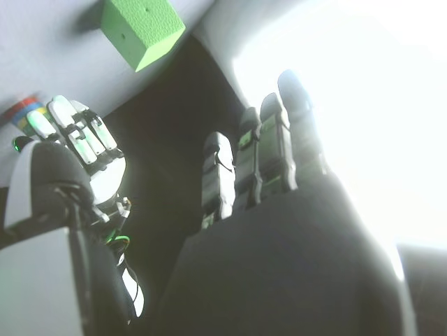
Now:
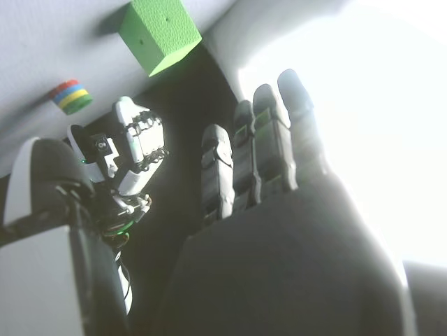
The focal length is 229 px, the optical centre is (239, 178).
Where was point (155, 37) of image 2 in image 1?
[135, 29]
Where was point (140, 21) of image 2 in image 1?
[119, 13]
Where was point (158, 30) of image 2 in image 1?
[138, 21]
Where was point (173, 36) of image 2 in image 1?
[155, 27]
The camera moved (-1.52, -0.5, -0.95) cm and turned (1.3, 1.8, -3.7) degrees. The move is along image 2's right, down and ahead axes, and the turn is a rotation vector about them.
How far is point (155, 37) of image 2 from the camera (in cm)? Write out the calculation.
Match in image 1: (135, 29)
Lens distortion: small
Without the rotation = (135, 29) rotated by (-1.3, -1.8, 3.7) degrees = (138, 28)
Parallax in x = 138 - 155 = -17 px
Pixels from centre = 138 - 239 = -101 px
Depth = (focal length * move right - pixels from centre * move ahead) / parallax = (229 * (-1.52) - (-101) * (-0.95)) / (-17) = (-348.08 - 95.95) / (-17) = -444.03 / (-17) = 26.1 cm
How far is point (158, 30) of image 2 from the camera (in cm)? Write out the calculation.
Match in image 1: (138, 21)
Lens distortion: small
Without the rotation = (138, 21) rotated by (-1.3, -1.8, 3.7) degrees = (141, 20)
Parallax in x = 141 - 158 = -17 px
Pixels from centre = 141 - 239 = -98 px
Depth = (focal length * move right - pixels from centre * move ahead) / parallax = (229 * (-1.52) - (-98) * (-0.95)) / (-17) = (-348.08 - 93.1) / (-17) = -441.18 / (-17) = 26.0 cm
